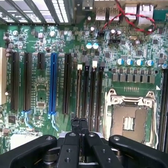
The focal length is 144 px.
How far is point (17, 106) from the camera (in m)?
0.226
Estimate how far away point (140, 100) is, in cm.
20.9
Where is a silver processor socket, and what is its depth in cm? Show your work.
Pixel: (129, 119)
Edge pixels: (104, 116), (156, 119)
Apparent size = √((156 - 104)² + (119 - 116)²) = 52 px
Real size ≈ 7.4 cm
Depth = focal length × real size / apparent size = 144 × 7.4 / 52 = 20.5 cm
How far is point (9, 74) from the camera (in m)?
0.227
